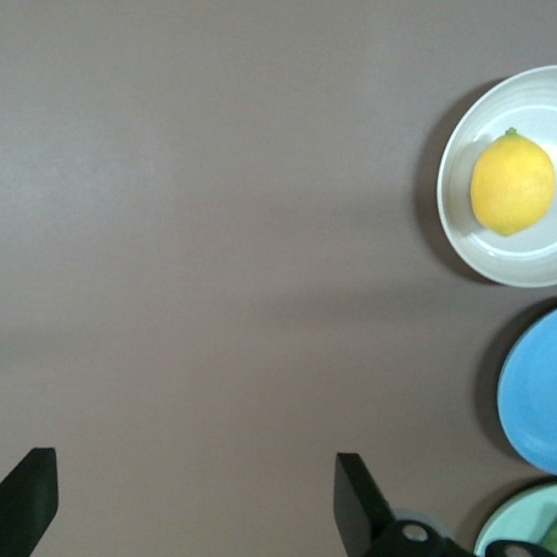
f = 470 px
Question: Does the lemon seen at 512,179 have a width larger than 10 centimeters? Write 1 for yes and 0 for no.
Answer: 0

